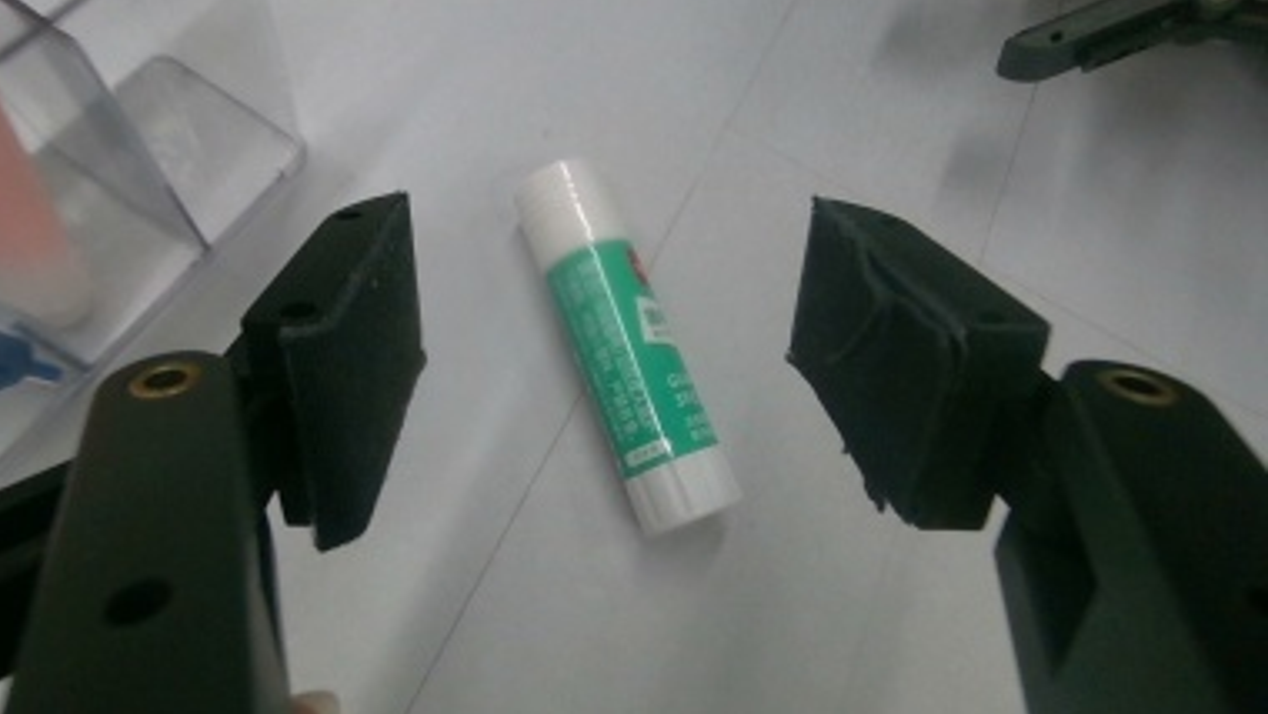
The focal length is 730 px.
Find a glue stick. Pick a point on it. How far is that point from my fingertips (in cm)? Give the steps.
Where the fingertips would meet: at (592, 289), depth ≈ 10.8 cm
Glue stick: at (622, 341), depth ≈ 17.5 cm
Forward = object depth − fingertip depth = 17.5 − 10.8 = 6.7 cm
Right of the fingertips ≈ 1.0 cm
Down from the fingertips ≈ 1.0 cm
Straight-line distance = √(forward² + right² + down²) = √(6.7² + 1.0² + 1.0²) = 6.8 cm
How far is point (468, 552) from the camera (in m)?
0.175
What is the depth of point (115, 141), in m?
0.140
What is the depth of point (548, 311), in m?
0.202
